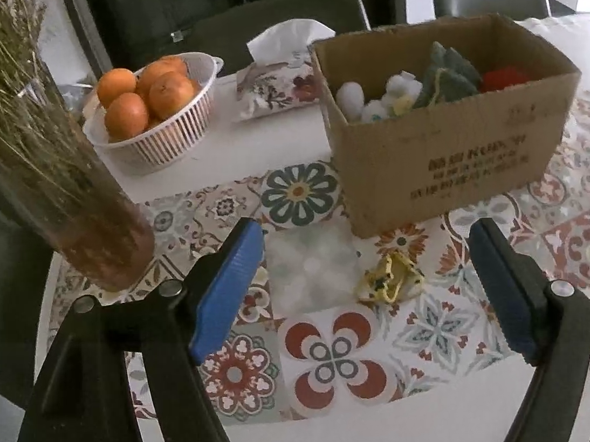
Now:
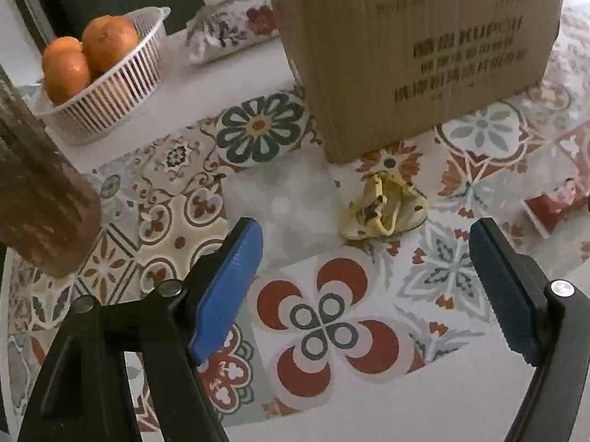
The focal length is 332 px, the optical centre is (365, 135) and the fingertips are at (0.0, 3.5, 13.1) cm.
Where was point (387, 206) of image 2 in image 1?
[393, 280]
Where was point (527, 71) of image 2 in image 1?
[529, 171]
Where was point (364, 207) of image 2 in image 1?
[375, 279]
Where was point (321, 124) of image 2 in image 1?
[350, 201]
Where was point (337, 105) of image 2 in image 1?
[365, 201]
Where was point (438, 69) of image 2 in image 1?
[447, 177]
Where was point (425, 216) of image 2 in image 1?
[422, 289]
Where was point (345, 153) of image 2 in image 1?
[369, 230]
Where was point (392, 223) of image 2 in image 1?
[395, 292]
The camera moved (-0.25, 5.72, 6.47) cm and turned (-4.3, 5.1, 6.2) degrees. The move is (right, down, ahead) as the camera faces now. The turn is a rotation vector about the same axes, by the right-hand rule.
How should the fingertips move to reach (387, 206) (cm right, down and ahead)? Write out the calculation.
Match in image 1: (393, 280)
Lens distortion: too large to triangulate
Depth by eye ≈ 21.9 cm
Right of the camera = (x - centre x) × depth / focal length = (387 - 365) × 21.9 / 332 = 1.5 cm
Down from the camera = (y - centre y) × depth / focal length = (206 - 135) × 21.9 / 332 = 4.7 cm
From the fingertips = (right, down, depth) - fingertips = (1.5, 4.7, 21.9) - (0.0, 3.5, 13.1) = (1.5, 1.2, 8.8) cm
Between the fingers? no
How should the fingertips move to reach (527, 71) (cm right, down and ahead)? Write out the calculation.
Match in image 1: (529, 171)
Lens distortion: too large to triangulate
Depth by eye ≈ 28.8 cm
Right of the camera ≈ 15.6 cm
Down from the camera ≈ -6.1 cm
From the fingertips = (right, down, depth) - fingertips = (15.6, -6.1, 28.8) - (0.0, 3.5, 13.1) = (15.6, -9.6, 15.7) cm
Between the fingers? no
